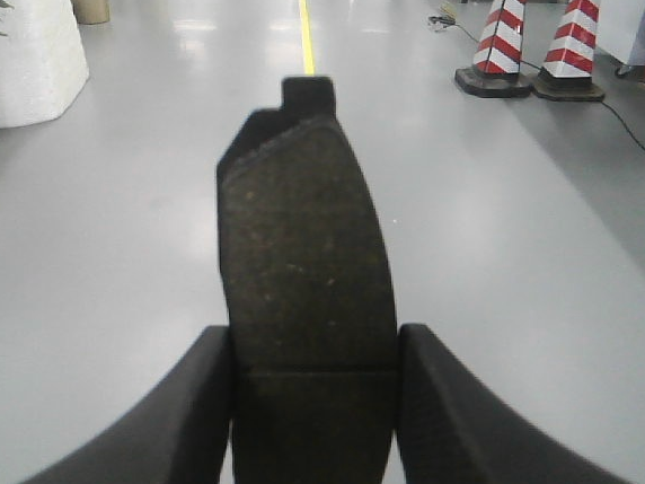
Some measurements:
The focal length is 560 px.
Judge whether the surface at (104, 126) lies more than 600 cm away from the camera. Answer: No.
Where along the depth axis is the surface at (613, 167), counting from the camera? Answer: Roughly 235.0 cm from the viewpoint.
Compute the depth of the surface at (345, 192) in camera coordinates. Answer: Looks like 11.8 cm.
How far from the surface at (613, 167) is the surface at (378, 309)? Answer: I'd say 255.8 cm.
